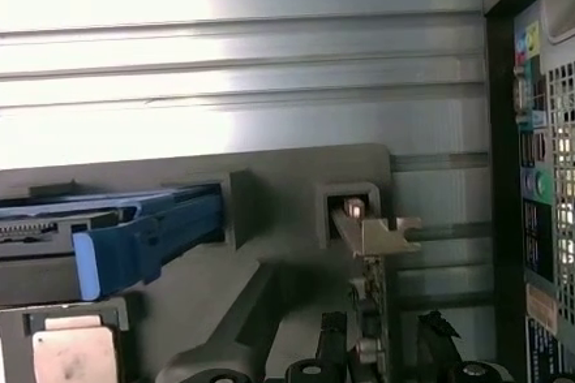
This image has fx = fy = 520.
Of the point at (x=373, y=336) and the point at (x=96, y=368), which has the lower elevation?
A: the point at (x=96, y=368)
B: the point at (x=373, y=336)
A
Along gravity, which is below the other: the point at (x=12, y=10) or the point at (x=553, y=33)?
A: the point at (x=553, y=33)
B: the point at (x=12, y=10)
B
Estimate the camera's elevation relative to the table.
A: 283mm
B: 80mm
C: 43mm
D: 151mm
A
